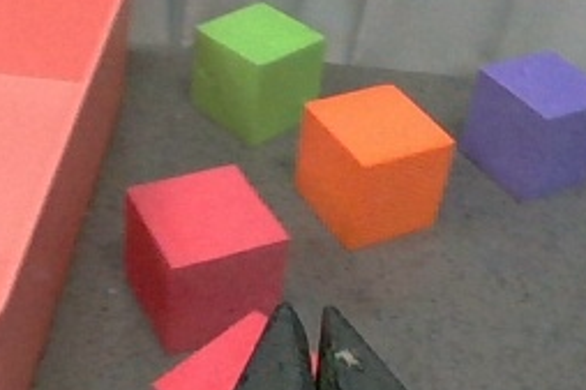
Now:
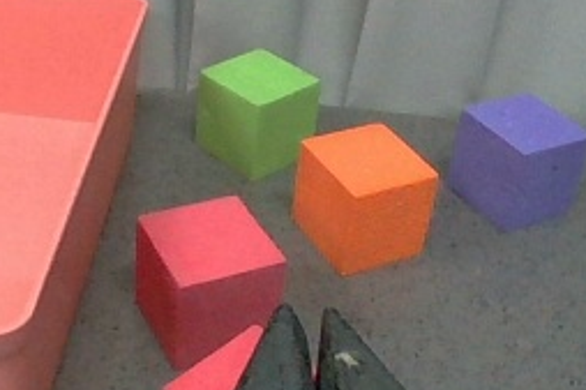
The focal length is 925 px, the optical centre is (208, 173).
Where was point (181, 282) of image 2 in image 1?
[173, 263]
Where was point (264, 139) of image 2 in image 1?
[264, 101]
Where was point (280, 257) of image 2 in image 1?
[281, 233]
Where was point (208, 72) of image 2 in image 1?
[205, 28]
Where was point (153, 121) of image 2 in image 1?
[145, 80]
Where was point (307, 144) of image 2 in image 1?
[312, 107]
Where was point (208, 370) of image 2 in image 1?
[204, 362]
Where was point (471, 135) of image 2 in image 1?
[488, 96]
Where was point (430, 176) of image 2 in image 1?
[444, 143]
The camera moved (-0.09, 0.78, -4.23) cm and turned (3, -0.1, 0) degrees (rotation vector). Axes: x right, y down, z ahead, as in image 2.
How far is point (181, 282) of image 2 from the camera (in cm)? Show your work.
Same point in image 1: (173, 263)
Lens distortion: small
Without the rotation = (173, 263) rotated by (-3, 0.1, 0) degrees = (174, 312)
Disparity in y = 312 − 282 = 30 px
Pixels from centre = 312 − 173 = 139 px
Depth = (focal length × move down − pixels from centre × move ahead) / disparity = (925 × 0.78 − 139 × (-4.23)) / 30 = (721.5 − (-587.97)) / 30 = 1309.47 / 30 = 43.6 cm
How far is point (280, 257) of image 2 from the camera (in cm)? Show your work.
Same point in image 1: (281, 233)
Lens distortion: small
Without the rotation = (281, 233) rotated by (-3, 0.1, 0) degrees = (283, 282)
Disparity in y = 282 − 257 = 25 px
Pixels from centre = 282 − 173 = 109 px
Depth = (focal length × move down − pixels from centre × move ahead) / disparity = (925 × 0.78 − 109 × (-4.23)) / 25 = (721.5 − (-461.07)) / 25 = 1182.57 / 25 = 47.3 cm
